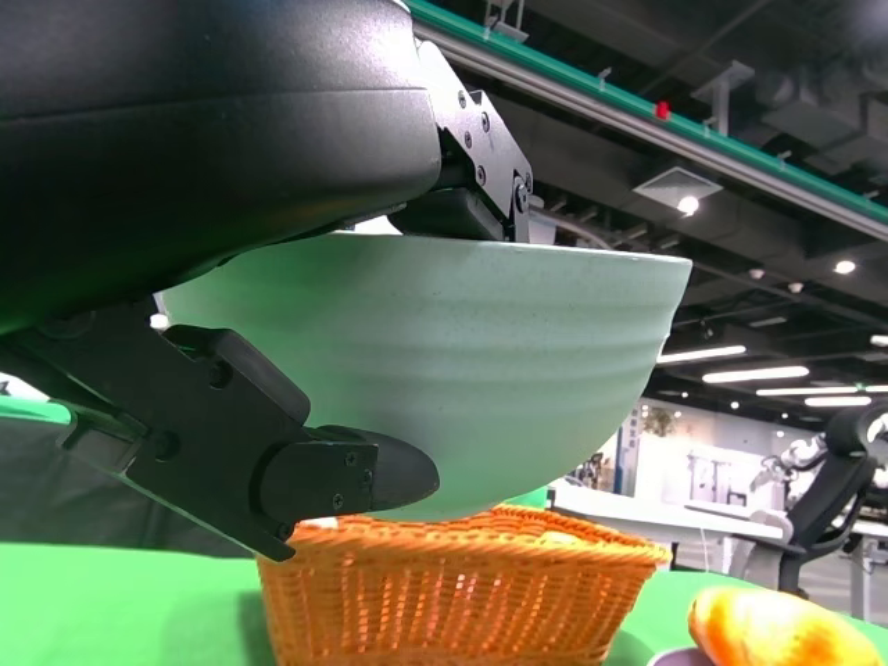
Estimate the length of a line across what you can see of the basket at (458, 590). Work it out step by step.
Physical size ≈ 24.8 cm
Edges: (261, 585), (643, 585)
Size in pixels = 643 − 261 = 382 px
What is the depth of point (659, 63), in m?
3.778
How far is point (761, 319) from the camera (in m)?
6.611
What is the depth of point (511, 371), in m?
0.118
